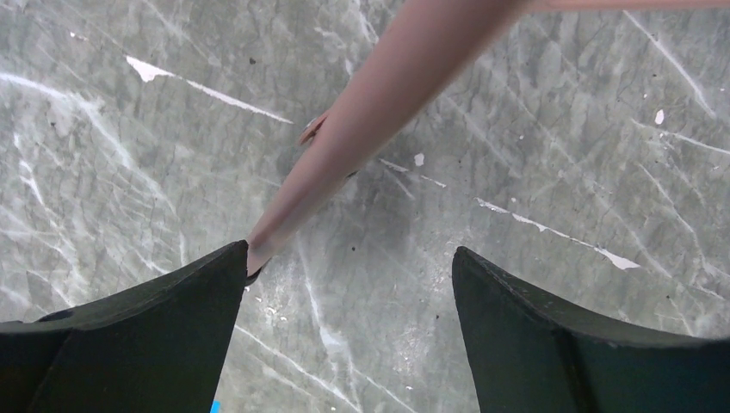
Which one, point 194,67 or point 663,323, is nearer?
point 194,67

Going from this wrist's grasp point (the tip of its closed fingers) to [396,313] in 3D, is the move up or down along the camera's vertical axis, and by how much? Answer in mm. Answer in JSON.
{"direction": "down", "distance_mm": 47}

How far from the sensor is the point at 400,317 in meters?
0.23

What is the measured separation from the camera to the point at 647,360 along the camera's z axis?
0.05 m

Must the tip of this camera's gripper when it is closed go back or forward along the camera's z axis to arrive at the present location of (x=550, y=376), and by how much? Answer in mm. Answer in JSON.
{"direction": "back", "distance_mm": 78}

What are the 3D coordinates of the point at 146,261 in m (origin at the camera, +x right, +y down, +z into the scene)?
(-0.130, 0.032, 0.221)

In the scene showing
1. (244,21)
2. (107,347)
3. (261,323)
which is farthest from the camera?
(261,323)

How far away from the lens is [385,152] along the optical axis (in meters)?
0.21

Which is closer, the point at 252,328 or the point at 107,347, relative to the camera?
the point at 107,347

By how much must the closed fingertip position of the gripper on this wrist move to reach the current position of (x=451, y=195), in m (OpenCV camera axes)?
(0.058, -0.025, 0.070)

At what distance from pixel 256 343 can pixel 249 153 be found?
11.6 centimetres

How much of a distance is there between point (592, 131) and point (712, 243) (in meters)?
0.10

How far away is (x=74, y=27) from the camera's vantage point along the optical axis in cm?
20.3

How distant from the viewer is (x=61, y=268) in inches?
8.67

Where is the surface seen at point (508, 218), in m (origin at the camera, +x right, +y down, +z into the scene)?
(0.086, 0.006, 0.221)

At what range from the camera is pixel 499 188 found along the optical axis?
0.22 meters

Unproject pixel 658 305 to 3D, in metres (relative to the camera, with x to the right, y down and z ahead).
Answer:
(0.185, 0.060, 0.230)

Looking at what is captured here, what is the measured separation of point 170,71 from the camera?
0.21 meters

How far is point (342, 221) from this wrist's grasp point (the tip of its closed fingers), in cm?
7.2

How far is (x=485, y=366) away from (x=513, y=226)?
0.428ft

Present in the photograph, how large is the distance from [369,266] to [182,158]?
0.13m

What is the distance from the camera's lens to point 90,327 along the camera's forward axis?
0.07 metres

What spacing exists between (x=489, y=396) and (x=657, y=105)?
20.7cm

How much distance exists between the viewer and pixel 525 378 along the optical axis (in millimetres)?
82

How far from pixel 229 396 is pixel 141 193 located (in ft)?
0.45

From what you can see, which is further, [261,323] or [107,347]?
[261,323]

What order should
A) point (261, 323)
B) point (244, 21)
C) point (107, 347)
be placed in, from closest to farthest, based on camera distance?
1. point (107, 347)
2. point (244, 21)
3. point (261, 323)
